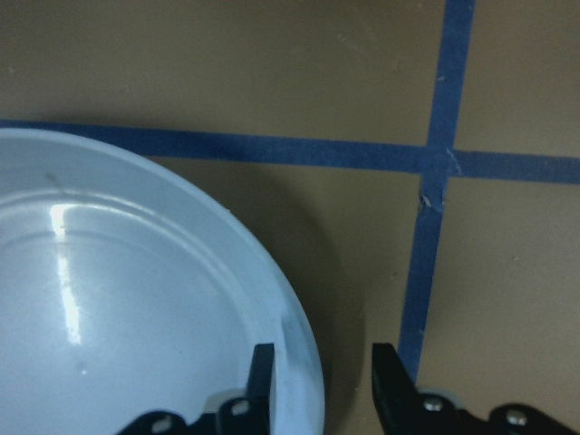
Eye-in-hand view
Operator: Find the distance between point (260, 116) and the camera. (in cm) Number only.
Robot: 15.3
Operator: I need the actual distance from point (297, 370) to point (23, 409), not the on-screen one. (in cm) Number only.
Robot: 12.0
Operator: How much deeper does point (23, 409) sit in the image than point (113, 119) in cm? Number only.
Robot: 2.4
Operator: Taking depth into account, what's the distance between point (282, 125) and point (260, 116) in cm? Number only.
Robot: 0.8
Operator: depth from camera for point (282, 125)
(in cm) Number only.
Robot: 15.3
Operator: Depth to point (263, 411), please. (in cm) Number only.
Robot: 11.3
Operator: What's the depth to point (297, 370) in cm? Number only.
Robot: 16.4
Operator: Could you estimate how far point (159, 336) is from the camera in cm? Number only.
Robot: 17.0
